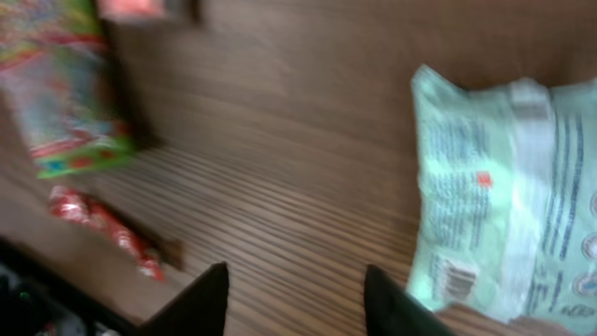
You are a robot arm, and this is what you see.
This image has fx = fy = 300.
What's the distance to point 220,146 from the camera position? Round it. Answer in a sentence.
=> Point 220,146 sits about 23 centimeters away.
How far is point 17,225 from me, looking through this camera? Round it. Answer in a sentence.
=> I'd estimate 40 centimeters.
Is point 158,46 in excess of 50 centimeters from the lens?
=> No.
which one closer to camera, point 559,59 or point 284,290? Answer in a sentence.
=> Point 559,59 is nearer.
